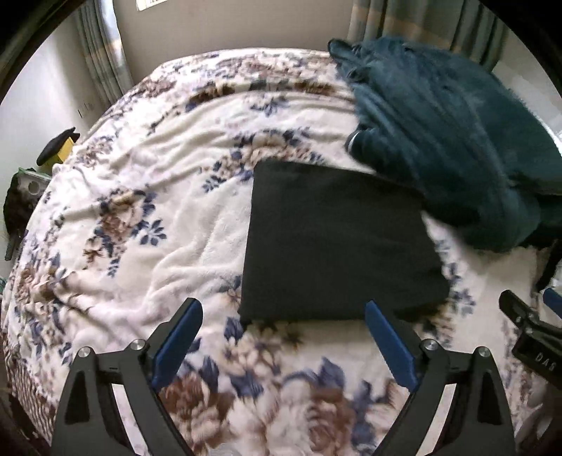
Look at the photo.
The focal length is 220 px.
* **the surface at <417, 108> depth (from camera):** 35 cm.
* **3D dist the flat rectangle at <337, 242> to the rumpled dark teal fleece garment at <446, 140>:** 33 cm.
* **larger camera distance the surface at <403, 124> or the surface at <357, 329>:** The surface at <403, 124>.
* **measured depth of the flat rectangle at <337, 242>:** 29 cm.
* **the rumpled dark teal fleece garment at <446, 140> range from camera:** 30 cm.
* **the surface at <128, 231> camera range:** 30 cm.
* **spatial distance the surface at <118, 125> to the surface at <357, 329>:** 83 cm.
* **the surface at <320, 190> camera range:** 33 cm.
